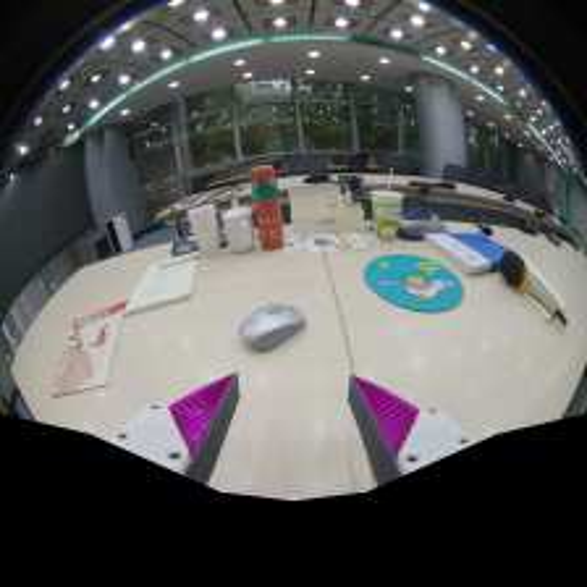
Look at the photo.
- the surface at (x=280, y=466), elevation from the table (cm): 0.0
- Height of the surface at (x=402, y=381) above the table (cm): 0.0
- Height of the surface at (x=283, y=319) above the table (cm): 3.0
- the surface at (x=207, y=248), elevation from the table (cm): 3.2
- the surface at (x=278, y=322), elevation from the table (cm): 3.1
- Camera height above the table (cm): 23.7
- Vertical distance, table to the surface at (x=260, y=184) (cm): 18.0
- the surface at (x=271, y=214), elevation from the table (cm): 9.9
